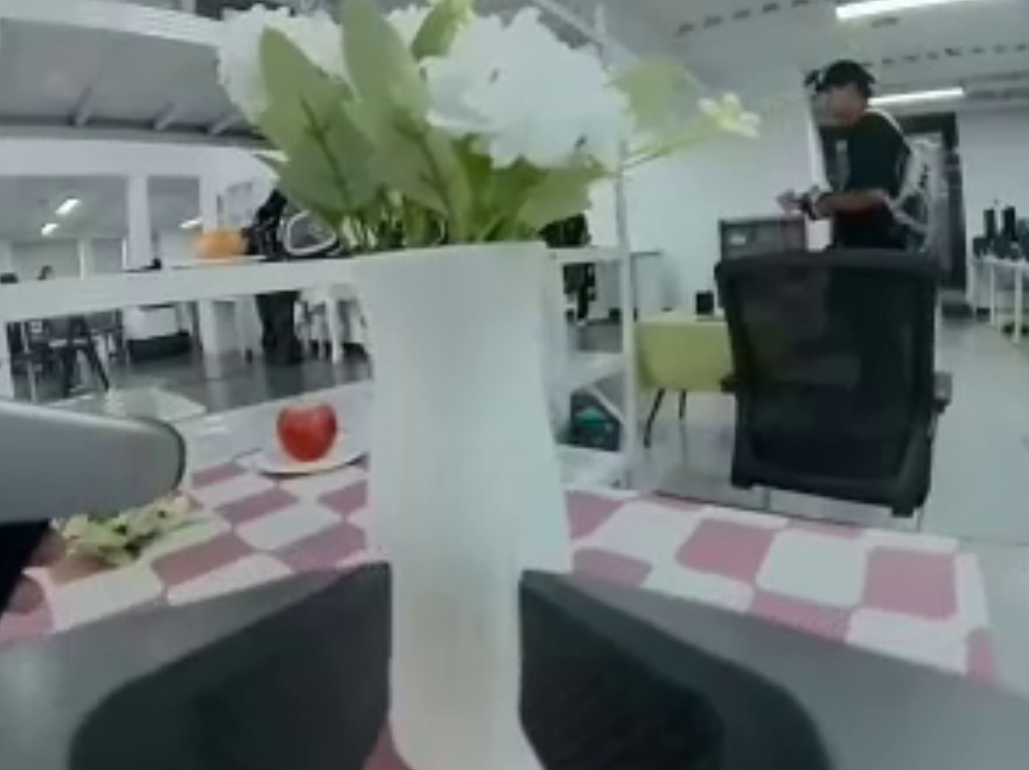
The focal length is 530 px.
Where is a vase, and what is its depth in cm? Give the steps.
Location: (463, 505)
Endpoints: (368, 525), (563, 511)
Size in the image = √((563 − 368)² + (525 − 511)²) = 196 px
Actual size ≈ 7.5 cm
Distance from the camera = focal length × actual size ÷ size in the image = 530 × 7.5 ÷ 196 = 20.3 cm
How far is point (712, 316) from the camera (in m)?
2.584
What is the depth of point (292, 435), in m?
0.641
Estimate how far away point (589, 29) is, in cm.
179.2
